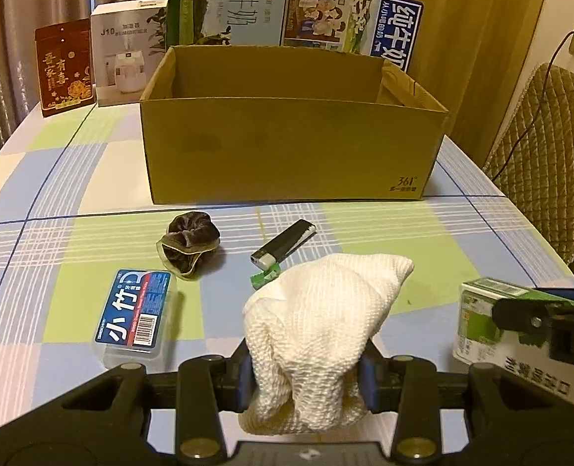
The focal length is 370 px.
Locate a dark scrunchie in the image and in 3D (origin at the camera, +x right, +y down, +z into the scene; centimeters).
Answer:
(190, 244), at (-8.6, 0.9, 32.0)

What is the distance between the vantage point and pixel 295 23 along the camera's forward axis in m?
0.622

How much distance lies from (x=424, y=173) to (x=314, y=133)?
0.517 feet

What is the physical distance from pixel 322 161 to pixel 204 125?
13.3 centimetres

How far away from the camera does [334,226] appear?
1.348 ft

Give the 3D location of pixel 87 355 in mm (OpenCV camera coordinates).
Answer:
(-164, 97, 260)

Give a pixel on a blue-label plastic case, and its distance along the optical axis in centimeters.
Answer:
[135,317], 25.8 centimeters

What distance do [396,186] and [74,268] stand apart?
1.241 ft

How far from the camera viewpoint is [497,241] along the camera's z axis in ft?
1.387

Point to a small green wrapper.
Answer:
(263, 279)

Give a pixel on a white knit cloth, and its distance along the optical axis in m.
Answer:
(324, 328), 0.123 m

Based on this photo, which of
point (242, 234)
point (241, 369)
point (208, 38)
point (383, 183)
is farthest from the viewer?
point (208, 38)

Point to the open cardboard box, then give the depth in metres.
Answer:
(288, 151), 0.386 metres

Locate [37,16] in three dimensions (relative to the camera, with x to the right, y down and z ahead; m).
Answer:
(-1.040, -0.905, 1.067)

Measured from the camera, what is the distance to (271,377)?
119 millimetres

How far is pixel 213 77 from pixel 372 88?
25.2 centimetres

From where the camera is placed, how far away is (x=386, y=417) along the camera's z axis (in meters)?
0.245

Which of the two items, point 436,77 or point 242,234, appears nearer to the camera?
point 242,234

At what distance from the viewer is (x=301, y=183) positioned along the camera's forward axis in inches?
16.47

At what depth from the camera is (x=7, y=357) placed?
24.0 centimetres

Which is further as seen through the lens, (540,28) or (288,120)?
(540,28)

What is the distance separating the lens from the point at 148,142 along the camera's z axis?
0.352m

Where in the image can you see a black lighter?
(283, 244)
